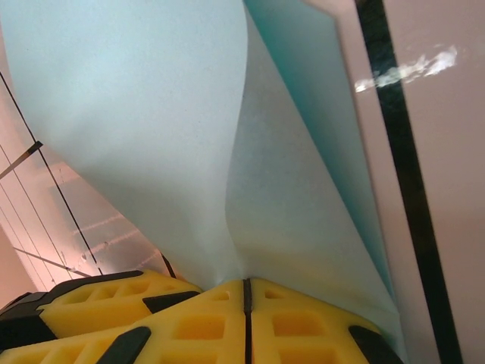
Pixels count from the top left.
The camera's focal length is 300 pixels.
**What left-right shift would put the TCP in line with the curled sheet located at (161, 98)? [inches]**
left: 1.0 inches

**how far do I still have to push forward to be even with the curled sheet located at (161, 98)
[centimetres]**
1.9 centimetres

